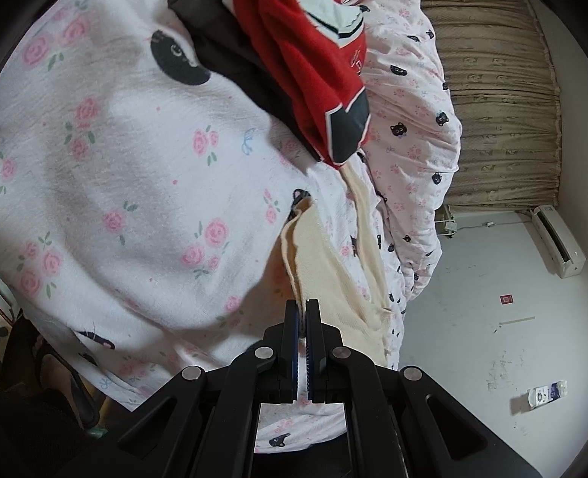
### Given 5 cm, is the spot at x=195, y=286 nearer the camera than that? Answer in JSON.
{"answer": false}

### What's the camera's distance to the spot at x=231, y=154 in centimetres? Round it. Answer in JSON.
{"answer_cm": 12}

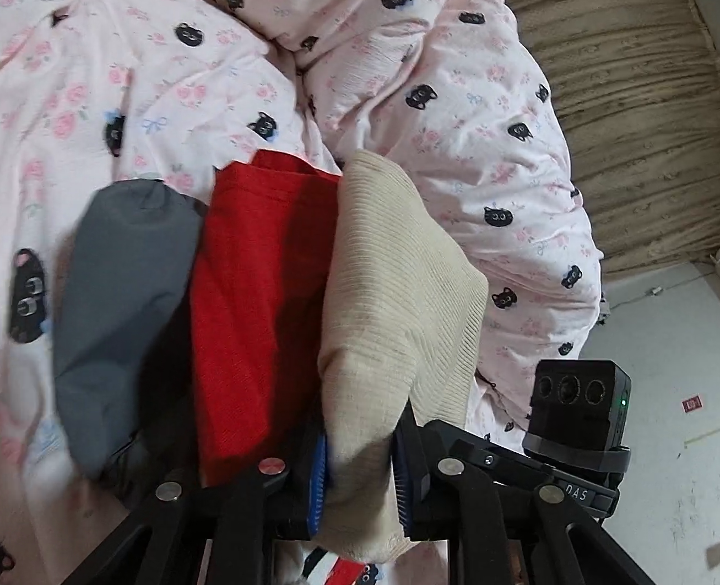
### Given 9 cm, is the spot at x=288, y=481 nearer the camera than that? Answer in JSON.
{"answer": true}

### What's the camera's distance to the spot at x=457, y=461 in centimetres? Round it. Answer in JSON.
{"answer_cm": 7}

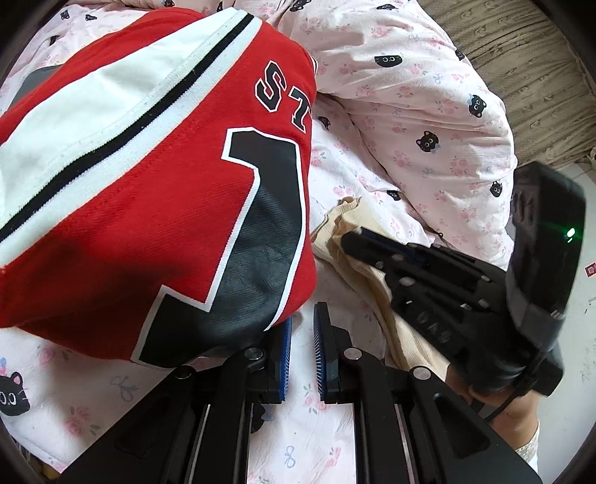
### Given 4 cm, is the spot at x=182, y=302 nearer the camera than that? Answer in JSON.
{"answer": false}

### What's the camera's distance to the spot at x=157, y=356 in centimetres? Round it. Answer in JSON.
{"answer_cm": 6}

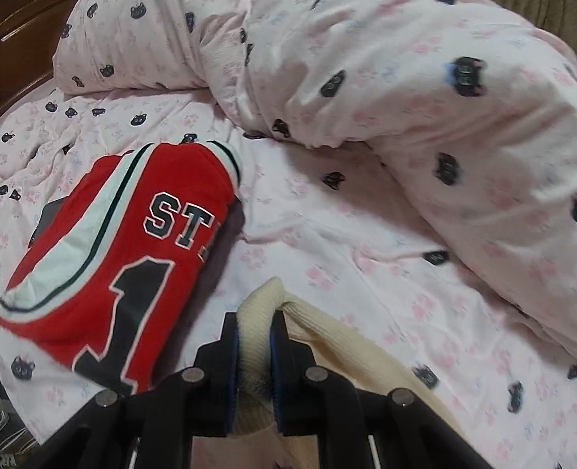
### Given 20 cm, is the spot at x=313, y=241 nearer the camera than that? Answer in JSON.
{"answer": false}

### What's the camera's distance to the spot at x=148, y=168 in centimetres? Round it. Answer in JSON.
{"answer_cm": 21}

